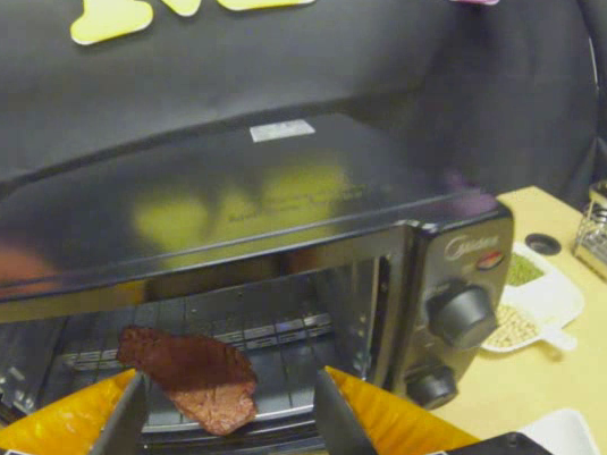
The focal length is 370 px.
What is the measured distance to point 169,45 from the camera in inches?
16.23

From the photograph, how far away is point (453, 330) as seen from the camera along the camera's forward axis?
15.1 centimetres

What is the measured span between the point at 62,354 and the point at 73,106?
0.372 meters

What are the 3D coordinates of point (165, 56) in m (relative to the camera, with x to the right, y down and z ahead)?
(-0.174, -0.269, 0.416)

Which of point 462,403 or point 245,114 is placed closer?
point 462,403

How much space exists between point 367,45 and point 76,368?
58.9 cm

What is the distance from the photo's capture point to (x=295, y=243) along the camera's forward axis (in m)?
0.128

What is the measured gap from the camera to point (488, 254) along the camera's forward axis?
14.6 centimetres

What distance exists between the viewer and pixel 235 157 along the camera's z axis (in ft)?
0.775

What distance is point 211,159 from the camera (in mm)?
242

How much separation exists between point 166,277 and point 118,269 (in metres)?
0.022

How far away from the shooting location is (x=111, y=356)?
0.817ft

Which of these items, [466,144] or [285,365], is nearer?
[285,365]

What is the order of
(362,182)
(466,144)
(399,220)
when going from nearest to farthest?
(399,220), (362,182), (466,144)

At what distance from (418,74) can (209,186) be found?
1.600ft

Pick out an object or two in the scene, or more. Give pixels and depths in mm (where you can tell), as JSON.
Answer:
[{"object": "black toaster oven", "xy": [226, 218], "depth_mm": 152}, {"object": "wire rack", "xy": [283, 331]}]

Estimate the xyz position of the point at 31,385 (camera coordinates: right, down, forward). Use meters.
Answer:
(-0.193, 0.136, 0.188)

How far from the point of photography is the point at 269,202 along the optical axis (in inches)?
6.35
